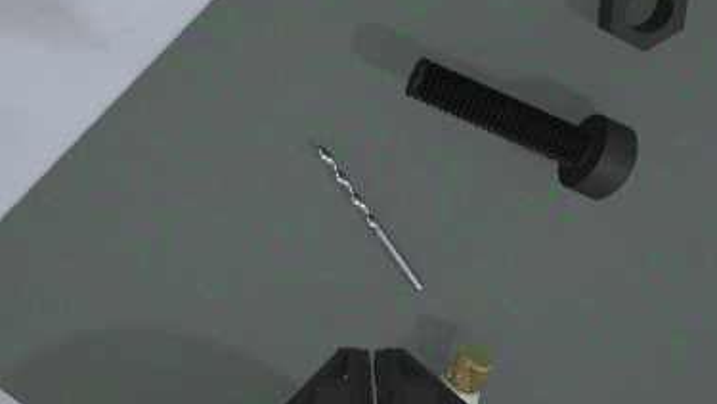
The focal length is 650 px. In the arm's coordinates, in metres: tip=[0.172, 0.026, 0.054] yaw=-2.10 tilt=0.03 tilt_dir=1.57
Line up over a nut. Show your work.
Nut: pixel (658, 20)
Spot straight below the gripper: (363, 188)
Gap right in the picture ≈ 0.078 m
Gap up in the picture ≈ 0.055 m
Picture right, in the arm's axes = (cos(yaw), sin(yaw)) = (cos(-2.10), sin(-2.10)) = (-0.505, -0.863)
Picture up, in the arm's axes = (-sin(yaw), cos(yaw)) = (0.863, -0.505)
Move = gap right × picture right + gap up × picture up = 0.078 × (-0.505, -0.863) + 0.055 × (0.863, -0.505) = (0.008, -0.095) m
Goal = tip + move = (0.172, 0.026) + (0.008, -0.095) = (0.180, -0.069) m
Length of the move = √(0.008² + (-0.095)²) = 0.095 m
Lined up before the move (within 0.02 m)? 0.095 ≥ 0.02, so no
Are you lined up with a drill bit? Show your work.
Drill bit: pixel (371, 223)
Spot straight below the gripper: (363, 188)
Gap right in the picture ≈ 0.003 m
Gap up in the picture ≈ -0.011 m
Picture right, in the arm's axes = (cos(yaw), sin(yaw)) = (cos(-2.10), sin(-2.10)) = (-0.505, -0.863)
Picture up, in the arm's axes = (-sin(yaw), cos(yaw)) = (0.863, -0.505)
Move = gap right × picture right + gap up × picture up = 0.003 × (-0.505, -0.863) + (-0.011) × (0.863, -0.505) = (-0.011, 0.003) m
Goal = tip + move = (0.172, 0.026) + (-0.011, 0.003) = (0.161, 0.029) m
Length of the move = √((-0.011)² + 0.003²) = 0.011 m
Lined up (within 0.02 m)? 0.011 < 0.02, so yes
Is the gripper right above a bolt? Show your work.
Bolt: pixel (582, 150)
Spot straight below the gripper: (363, 188)
Gap right in the picture ≈ 0.060 m
Gap up in the picture ≈ 0.021 m
Picture right, in the arm's axes = (cos(yaw), sin(yaw)) = (cos(-2.10), sin(-2.10)) = (-0.505, -0.863)
Picture up, in the arm's axes = (-sin(yaw), cos(yaw)) = (0.863, -0.505)
Move = gap right × picture right + gap up × picture up = 0.060 × (-0.505, -0.863) + 0.021 × (0.863, -0.505) = (-0.012, -0.062) m
Goal = tip + move = (0.172, 0.026) + (-0.012, -0.062) = (0.160, -0.036) m
Length of the move = √((-0.012)² + (-0.062)²) = 0.063 m
Lined up (within 0.02 m)? 0.063 ≥ 0.02, so no
